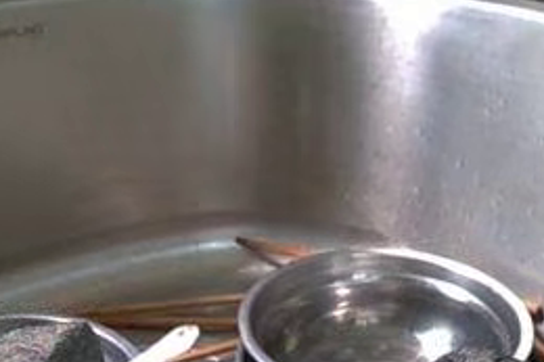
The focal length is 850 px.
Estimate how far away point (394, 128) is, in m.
0.545
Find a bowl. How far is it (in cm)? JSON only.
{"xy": [348, 325], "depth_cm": 50.7}
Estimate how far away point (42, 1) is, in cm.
52.4
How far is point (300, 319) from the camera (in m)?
0.498
